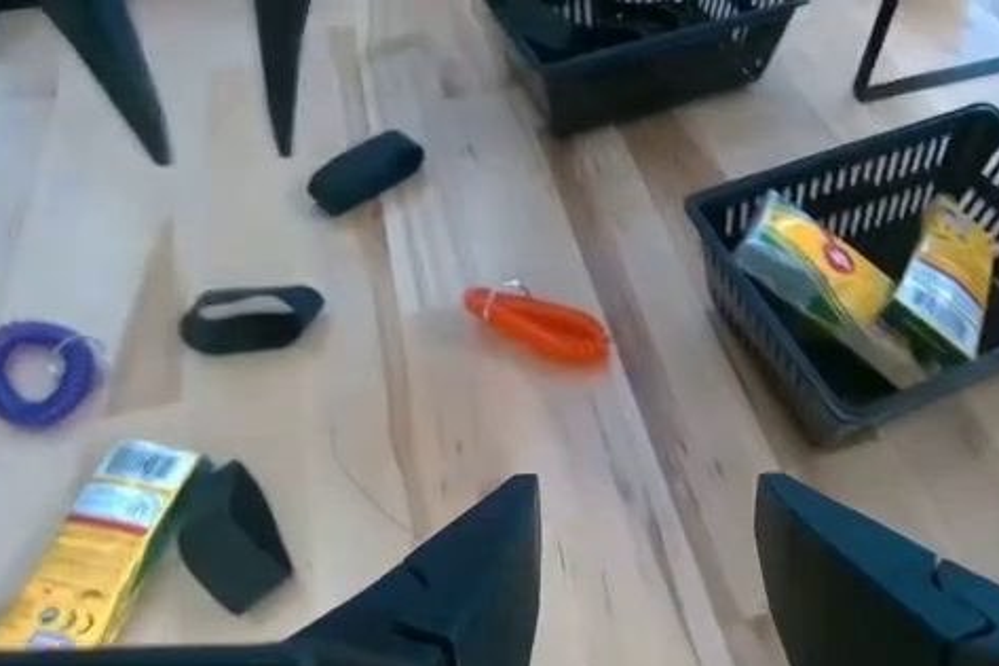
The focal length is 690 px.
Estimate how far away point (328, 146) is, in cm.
37.4
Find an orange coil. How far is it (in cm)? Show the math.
Location: (548, 326)
Opposite edges: (465, 308), (608, 346)
Apparent size = √((608 − 465)² + (346 − 308)²) = 148 px
Real size ≈ 6.5 cm
Distance = focal length × real size ÷ apparent size = 690 × 6.5 ÷ 148 = 30.3 cm
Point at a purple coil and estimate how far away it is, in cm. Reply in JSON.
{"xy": [30, 413], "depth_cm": 27.3}
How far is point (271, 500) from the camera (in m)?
0.260
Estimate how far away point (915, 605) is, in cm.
6.5
